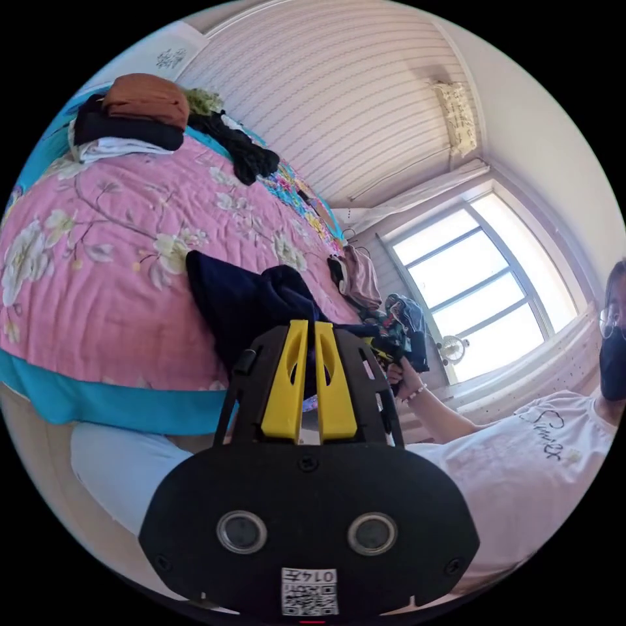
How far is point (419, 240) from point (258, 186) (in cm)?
227.6

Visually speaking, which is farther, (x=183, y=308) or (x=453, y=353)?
(x=453, y=353)

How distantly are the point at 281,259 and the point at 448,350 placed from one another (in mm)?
1839

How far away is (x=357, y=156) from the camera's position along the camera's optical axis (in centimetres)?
157.5

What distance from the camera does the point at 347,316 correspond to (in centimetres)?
86.5

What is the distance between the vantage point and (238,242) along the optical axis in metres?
0.450

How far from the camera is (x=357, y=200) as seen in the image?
2.141 m

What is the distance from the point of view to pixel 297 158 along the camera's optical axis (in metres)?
1.512

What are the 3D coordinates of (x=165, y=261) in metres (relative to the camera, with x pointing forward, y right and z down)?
(0.247, -0.261, -0.102)

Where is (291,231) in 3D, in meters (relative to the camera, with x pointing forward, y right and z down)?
(0.761, -0.107, -0.394)

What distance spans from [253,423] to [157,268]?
318 millimetres

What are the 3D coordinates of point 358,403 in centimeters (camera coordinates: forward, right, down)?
(7.0, 1.8, 3.4)

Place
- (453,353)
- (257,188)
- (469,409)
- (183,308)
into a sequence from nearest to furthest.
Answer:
(183,308) → (257,188) → (469,409) → (453,353)

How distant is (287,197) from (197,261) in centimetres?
95.6

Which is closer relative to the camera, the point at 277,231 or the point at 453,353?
the point at 277,231

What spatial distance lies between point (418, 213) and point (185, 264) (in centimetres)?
265.7

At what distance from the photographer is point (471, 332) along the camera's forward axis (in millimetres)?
1553

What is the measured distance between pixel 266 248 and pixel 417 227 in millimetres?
2416

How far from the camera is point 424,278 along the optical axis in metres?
2.044

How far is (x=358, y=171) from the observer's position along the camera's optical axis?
176.1 centimetres

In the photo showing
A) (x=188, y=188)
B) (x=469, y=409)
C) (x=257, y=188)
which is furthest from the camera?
(x=469, y=409)

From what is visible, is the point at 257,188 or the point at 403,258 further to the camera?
the point at 403,258

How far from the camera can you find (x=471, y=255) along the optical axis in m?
1.682
